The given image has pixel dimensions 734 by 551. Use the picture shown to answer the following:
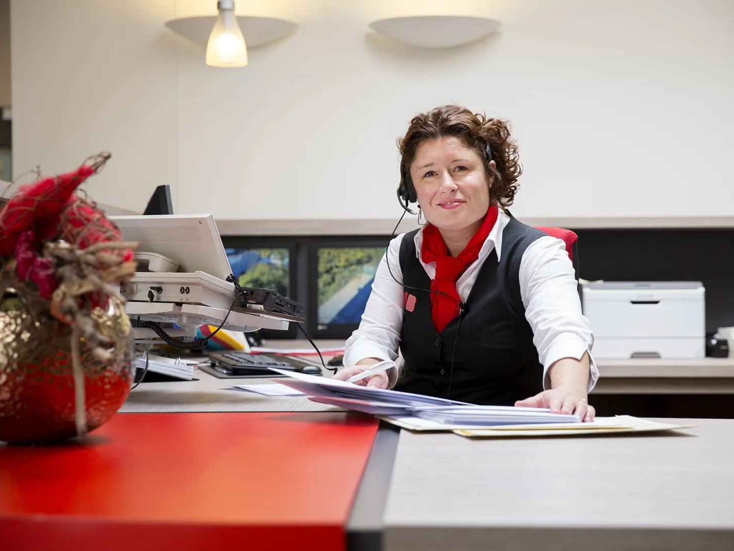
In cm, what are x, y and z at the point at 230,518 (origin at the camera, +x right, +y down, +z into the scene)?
(-10, 18, 55)

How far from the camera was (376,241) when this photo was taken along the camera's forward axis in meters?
2.94

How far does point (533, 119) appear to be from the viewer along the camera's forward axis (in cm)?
288

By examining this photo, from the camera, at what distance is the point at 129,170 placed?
9.83 ft

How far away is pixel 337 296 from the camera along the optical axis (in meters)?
2.99

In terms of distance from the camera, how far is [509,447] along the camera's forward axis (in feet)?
2.55

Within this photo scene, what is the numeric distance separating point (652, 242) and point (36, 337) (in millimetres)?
2729

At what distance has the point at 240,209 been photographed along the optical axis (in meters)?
2.97

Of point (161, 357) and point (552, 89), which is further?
point (552, 89)

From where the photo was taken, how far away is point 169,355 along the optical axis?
7.09ft

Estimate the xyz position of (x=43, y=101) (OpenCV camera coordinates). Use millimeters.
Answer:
(-1327, -711, 3030)

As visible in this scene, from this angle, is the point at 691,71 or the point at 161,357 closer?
the point at 161,357

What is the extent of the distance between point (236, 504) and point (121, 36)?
2805mm

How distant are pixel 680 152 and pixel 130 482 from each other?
105 inches

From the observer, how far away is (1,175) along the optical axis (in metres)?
4.66

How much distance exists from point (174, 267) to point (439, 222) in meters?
0.58

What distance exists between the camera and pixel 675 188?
2824 mm

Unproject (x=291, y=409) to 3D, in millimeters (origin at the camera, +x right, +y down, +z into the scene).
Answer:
(-113, 202, 1108)

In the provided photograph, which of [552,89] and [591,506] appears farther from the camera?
[552,89]

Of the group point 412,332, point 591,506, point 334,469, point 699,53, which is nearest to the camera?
point 591,506

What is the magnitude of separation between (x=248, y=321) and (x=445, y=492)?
2.90ft

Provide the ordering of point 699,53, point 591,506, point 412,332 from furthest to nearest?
point 699,53
point 412,332
point 591,506

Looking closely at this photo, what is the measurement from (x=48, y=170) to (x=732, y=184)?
2706 mm
